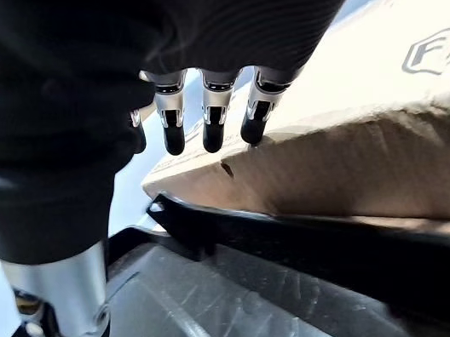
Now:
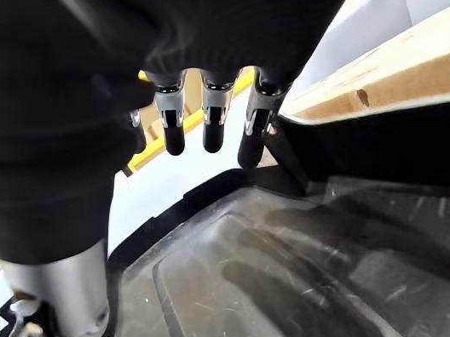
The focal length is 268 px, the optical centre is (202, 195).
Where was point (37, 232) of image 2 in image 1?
on the gripper
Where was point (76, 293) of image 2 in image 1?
on the gripper
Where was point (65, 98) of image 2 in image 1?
on the gripper
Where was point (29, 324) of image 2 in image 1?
on the gripper
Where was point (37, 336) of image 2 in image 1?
on the gripper
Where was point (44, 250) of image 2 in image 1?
on the gripper
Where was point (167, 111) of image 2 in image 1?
on the gripper
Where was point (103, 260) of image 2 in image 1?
on the gripper
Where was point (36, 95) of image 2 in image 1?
on the gripper
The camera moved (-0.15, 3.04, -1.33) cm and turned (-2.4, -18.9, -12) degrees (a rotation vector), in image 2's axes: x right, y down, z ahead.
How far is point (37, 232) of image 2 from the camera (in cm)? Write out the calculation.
Same point in image 1: it moves with the camera, so can't triangulate
Depth by eye ≈ 6.1 cm
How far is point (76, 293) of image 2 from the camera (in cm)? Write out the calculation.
Same point in image 1: it moves with the camera, so can't triangulate
Depth by eye ≈ 7.3 cm
